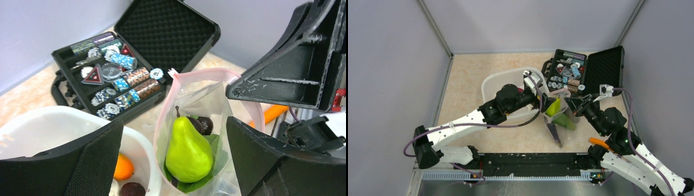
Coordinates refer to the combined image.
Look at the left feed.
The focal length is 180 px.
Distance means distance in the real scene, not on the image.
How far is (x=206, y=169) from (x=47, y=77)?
572 mm

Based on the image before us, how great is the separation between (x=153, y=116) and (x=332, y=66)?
41.3cm

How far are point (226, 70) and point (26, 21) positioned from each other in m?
0.600

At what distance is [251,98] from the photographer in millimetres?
174

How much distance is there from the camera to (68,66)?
52.7 cm

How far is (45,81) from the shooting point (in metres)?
0.542

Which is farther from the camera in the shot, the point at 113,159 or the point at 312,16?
the point at 312,16

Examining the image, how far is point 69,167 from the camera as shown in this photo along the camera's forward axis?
0.234ft

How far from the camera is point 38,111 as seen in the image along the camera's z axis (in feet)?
1.057

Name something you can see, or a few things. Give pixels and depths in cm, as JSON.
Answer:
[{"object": "green pear", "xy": [187, 149], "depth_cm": 23.2}, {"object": "black case", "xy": [163, 33], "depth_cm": 55.8}, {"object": "zip-top bag", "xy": [195, 96], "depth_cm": 21.7}, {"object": "white tub", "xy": [61, 111], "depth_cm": 32.9}, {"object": "orange fruit", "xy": [122, 166], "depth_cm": 36.4}]

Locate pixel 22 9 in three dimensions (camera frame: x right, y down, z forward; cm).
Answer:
(-41.8, -24.2, 47.6)

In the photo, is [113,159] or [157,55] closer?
[113,159]

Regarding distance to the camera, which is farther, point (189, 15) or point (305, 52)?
point (189, 15)

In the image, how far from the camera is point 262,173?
87mm

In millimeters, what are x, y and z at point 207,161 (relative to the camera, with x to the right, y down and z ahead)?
(41, 84, 233)

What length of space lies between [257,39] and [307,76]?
0.520 m

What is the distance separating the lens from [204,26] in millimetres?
491

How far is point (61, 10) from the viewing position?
562 millimetres
